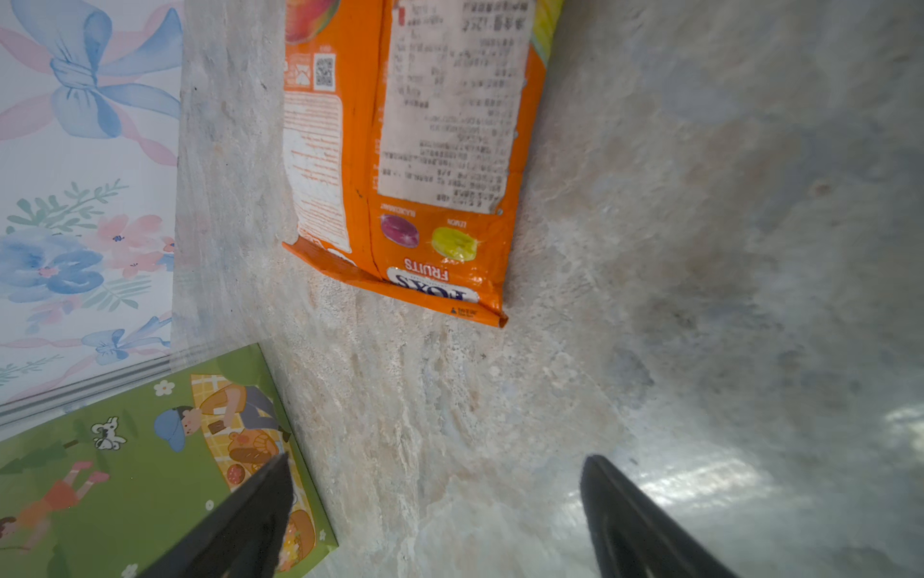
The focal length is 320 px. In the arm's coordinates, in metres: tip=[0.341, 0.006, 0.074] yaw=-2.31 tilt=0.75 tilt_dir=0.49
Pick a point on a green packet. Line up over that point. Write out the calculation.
Green packet: pixel (113, 476)
Spot straight below the gripper: (528, 386)
Offset right in the picture: about -0.251 m
Offset up in the picture: about -0.107 m
Picture right, in the arm's axes = (cos(yaw), sin(yaw)) = (cos(-2.31), sin(-2.31)) = (-0.674, -0.739)
Picture up, in the arm's axes = (-sin(yaw), cos(yaw)) = (0.739, -0.674)
Move = offset right * picture right + offset up * picture up = -0.251 * (-0.674, -0.739) + (-0.107) * (0.739, -0.674) = (0.090, 0.258) m
Target = tip + move = (0.341, 0.006) + (0.090, 0.258) = (0.431, 0.264) m
Distance to move = sqrt(0.090^2 + 0.258^2) = 0.273 m
Lined up to begin with (within 0.02 m)? 0.273 >= 0.02, so no
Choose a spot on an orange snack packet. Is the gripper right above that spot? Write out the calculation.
Orange snack packet: pixel (415, 79)
Spot straight below the gripper: (528, 386)
Offset right in the picture: about -0.034 m
Offset up in the picture: about 0.110 m
Picture right, in the arm's axes = (cos(yaw), sin(yaw)) = (cos(-2.31), sin(-2.31)) = (-0.674, -0.739)
Picture up, in the arm's axes = (-sin(yaw), cos(yaw)) = (0.739, -0.674)
Move = offset right * picture right + offset up * picture up = -0.034 * (-0.674, -0.739) + 0.110 * (0.739, -0.674) = (0.104, -0.049) m
Target = tip + move = (0.341, 0.006) + (0.104, -0.049) = (0.445, -0.043) m
Distance to move = sqrt(0.104^2 + (-0.049)^2) = 0.115 m
Lined up (within 0.02 m)? 0.115 >= 0.02, so no
